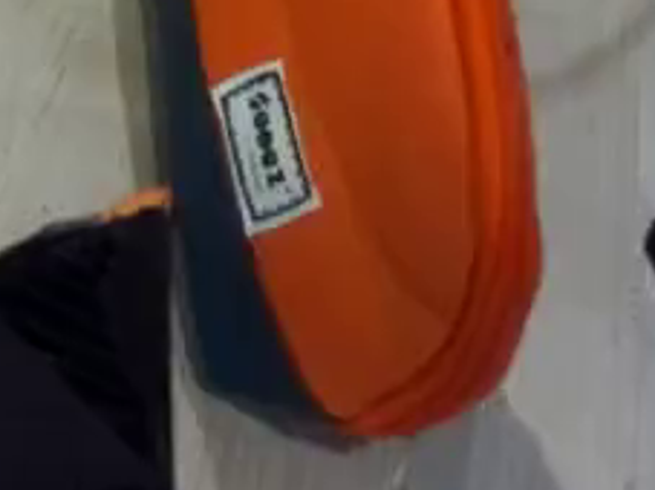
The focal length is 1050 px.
[INFO] the bag located at x=344, y=61 camera range (cm): 21.7
[INFO] the bag located at x=344, y=61 / pixel x=217, y=93 distance (cm): 3.9
[INFO] pixel x=653, y=203 depth value (cm): 34.0
[INFO] pixel x=515, y=174 distance from pixel x=350, y=12 (cm): 4.8
[INFO] sensor-to-pixel x=572, y=295 distance (cm): 31.4
